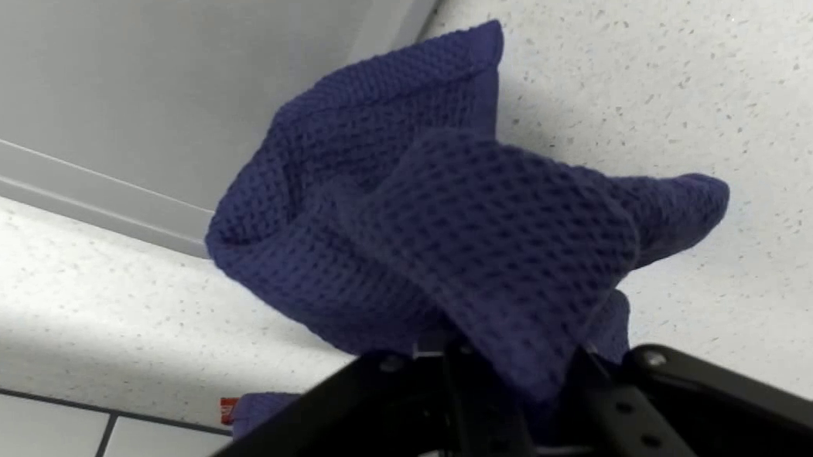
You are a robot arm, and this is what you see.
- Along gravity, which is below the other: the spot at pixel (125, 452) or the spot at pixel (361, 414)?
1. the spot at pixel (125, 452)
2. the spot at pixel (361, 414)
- 1.
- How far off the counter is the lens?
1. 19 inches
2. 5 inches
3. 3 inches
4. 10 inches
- 4.
